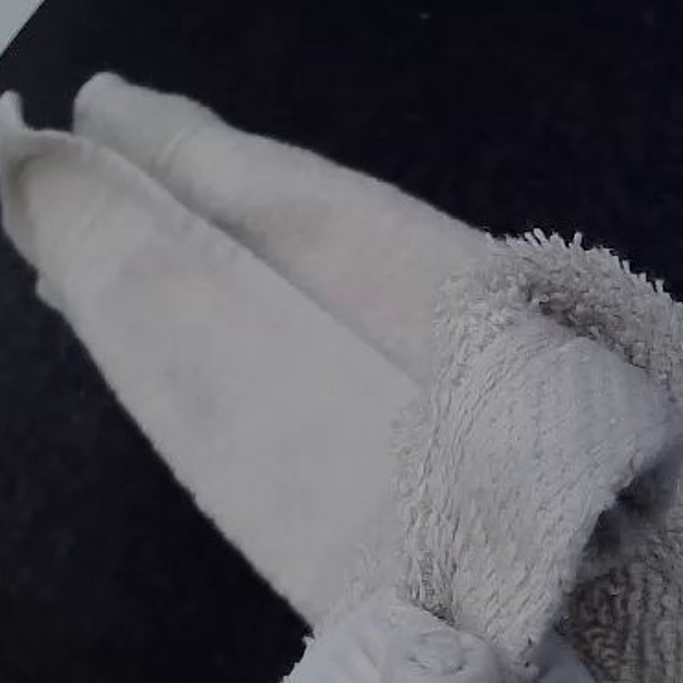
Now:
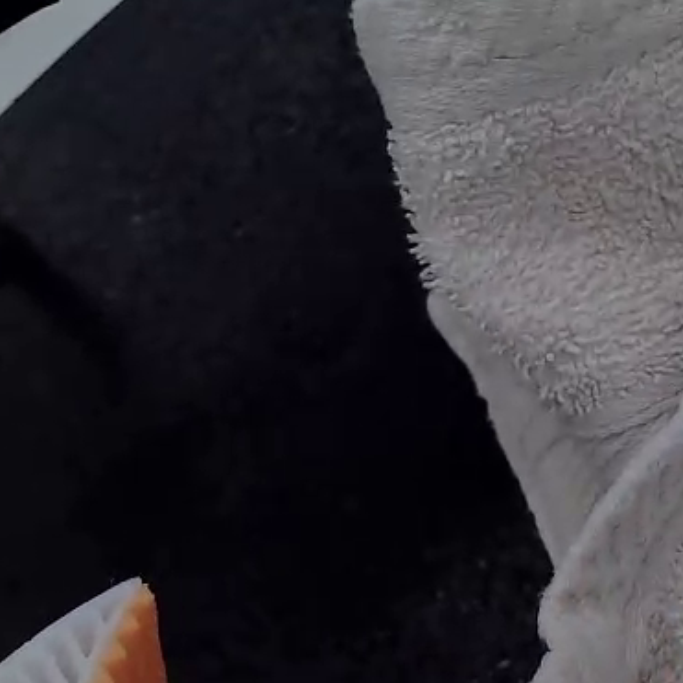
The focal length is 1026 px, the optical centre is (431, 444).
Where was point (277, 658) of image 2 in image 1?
[1, 501]
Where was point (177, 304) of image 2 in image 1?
out of view
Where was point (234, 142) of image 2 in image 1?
out of view
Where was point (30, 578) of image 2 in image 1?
out of view
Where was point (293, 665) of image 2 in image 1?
[8, 499]
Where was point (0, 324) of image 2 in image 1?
out of view
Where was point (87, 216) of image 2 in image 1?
out of view
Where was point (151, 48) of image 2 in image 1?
out of view
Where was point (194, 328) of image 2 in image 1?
out of view
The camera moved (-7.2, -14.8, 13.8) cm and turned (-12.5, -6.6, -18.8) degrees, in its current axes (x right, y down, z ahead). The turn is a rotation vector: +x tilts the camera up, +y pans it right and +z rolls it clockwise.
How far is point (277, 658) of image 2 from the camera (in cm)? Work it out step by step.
In image 1: (1, 501)
Lens distortion: too large to triangulate
Estimated depth ≈ 21.9 cm
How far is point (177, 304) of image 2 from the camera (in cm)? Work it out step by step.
In image 1: out of view, so can't triangulate
Estimated depth ≈ 27.4 cm
